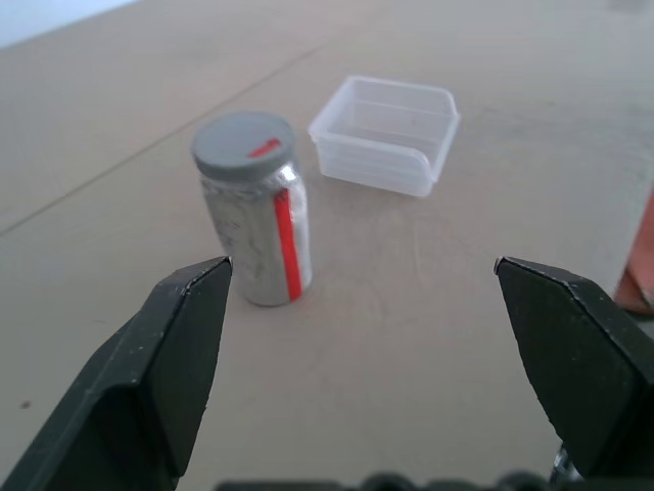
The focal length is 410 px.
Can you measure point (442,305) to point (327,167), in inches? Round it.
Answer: 6 inches.
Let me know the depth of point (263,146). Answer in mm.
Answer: 192 millimeters.
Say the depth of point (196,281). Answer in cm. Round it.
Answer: 8 centimeters.
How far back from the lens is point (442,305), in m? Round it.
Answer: 0.25 meters.
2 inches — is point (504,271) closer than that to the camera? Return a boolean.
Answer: False
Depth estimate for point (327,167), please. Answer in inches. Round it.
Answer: 13 inches.
